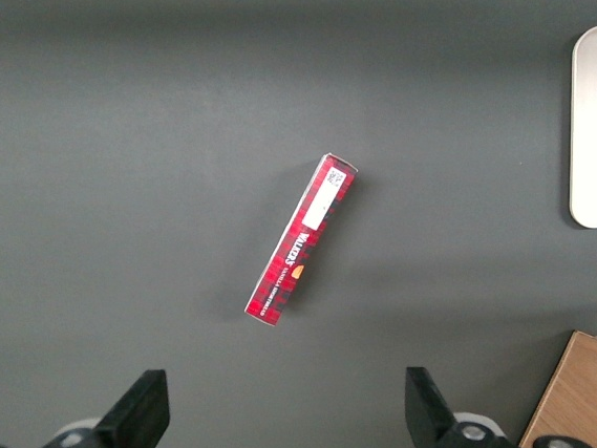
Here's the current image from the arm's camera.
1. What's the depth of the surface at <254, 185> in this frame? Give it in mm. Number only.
553
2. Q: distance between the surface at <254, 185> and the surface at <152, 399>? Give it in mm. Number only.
440
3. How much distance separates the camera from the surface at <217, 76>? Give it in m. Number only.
0.540
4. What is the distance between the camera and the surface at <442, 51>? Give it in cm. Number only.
52.5
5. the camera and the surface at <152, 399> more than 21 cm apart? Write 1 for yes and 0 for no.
0
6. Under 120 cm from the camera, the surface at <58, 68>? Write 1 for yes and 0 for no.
1
